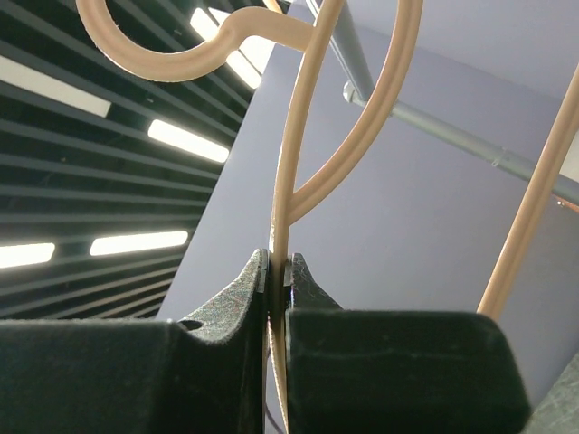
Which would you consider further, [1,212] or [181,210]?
[181,210]

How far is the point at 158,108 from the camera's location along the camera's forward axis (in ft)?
7.998

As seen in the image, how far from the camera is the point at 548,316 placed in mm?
727

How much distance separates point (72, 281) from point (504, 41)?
290.4 cm

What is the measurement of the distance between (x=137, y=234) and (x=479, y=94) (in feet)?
9.277

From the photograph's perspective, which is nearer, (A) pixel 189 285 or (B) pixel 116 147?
(A) pixel 189 285

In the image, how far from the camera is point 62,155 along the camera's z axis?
200.4 cm

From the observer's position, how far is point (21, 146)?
178.3cm

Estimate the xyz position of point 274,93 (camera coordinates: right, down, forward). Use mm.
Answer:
(-53, -295, 867)

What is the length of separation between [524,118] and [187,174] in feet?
9.305

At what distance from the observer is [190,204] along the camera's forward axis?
3.420 m

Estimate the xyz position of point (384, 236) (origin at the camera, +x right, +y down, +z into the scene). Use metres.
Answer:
(0.202, 0.050, 0.811)

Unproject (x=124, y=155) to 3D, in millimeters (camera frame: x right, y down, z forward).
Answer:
(-1151, -392, 2368)

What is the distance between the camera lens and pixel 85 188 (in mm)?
2270

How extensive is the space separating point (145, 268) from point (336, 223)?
2.884 metres

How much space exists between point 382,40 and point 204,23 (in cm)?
202.9

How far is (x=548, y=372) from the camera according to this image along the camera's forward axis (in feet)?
2.403

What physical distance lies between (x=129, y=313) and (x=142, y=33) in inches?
98.25

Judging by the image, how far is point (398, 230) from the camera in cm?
80.1

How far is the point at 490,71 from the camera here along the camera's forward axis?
0.721 metres

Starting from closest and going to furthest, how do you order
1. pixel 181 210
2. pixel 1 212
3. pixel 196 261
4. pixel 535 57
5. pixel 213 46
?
pixel 213 46 → pixel 535 57 → pixel 196 261 → pixel 1 212 → pixel 181 210

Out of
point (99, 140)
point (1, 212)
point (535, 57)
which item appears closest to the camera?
point (535, 57)

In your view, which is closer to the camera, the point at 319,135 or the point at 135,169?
the point at 319,135
